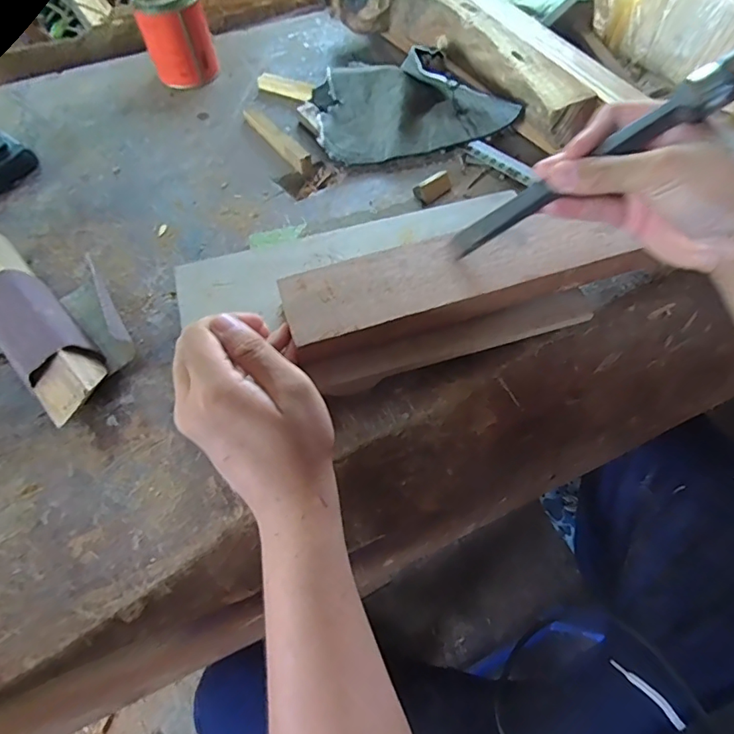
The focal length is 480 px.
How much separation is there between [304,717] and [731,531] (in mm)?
395

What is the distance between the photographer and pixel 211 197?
1.581 ft

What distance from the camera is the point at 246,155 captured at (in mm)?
515

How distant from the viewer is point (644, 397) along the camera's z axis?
44.6 cm

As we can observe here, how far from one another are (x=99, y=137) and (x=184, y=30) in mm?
147

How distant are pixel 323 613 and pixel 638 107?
35.5 centimetres

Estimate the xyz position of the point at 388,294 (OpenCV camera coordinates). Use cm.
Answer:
(1.6, -5.1, 34.5)

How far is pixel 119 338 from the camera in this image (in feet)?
1.187

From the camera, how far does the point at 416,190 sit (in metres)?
0.468

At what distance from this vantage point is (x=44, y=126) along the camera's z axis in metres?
0.548

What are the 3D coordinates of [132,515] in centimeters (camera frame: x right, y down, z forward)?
(-15.2, 9.8, 31.6)

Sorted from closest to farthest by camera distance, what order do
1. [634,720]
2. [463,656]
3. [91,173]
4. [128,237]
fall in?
1. [634,720]
2. [128,237]
3. [91,173]
4. [463,656]

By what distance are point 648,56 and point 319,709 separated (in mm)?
682

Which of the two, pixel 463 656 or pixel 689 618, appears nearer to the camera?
pixel 689 618

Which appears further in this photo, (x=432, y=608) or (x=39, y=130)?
(x=432, y=608)

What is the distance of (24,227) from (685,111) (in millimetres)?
537

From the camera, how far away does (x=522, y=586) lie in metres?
0.915

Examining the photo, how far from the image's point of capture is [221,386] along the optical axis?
260 mm

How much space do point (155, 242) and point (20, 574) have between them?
11.29 inches

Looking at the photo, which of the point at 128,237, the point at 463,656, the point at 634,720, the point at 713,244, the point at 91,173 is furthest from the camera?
the point at 463,656

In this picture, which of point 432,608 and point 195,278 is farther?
point 432,608

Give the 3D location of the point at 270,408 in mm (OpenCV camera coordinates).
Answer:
(-52, 23, 264)

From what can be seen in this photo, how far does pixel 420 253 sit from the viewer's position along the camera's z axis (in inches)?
14.09
